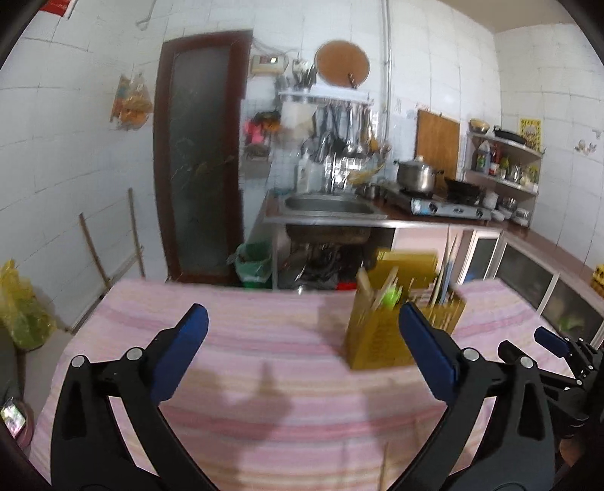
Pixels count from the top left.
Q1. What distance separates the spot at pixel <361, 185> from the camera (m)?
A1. 1.481 m

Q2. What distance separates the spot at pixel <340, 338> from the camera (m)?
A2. 0.362 m

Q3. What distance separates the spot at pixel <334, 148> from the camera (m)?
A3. 1.297 m

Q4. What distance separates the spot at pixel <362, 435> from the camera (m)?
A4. 0.202 m

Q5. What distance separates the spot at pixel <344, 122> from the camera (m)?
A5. 1.300 m

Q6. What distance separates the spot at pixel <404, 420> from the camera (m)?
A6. 0.213 m

